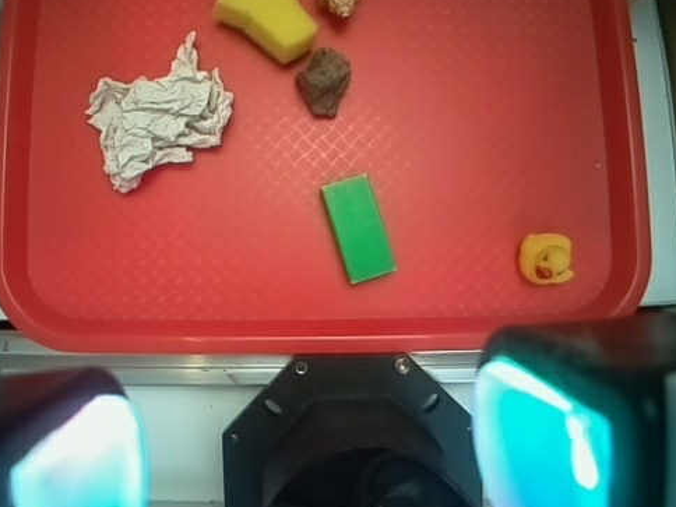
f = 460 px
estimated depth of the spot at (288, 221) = 29 centimeters.
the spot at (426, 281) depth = 30 centimeters.
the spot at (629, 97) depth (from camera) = 30 centimeters.
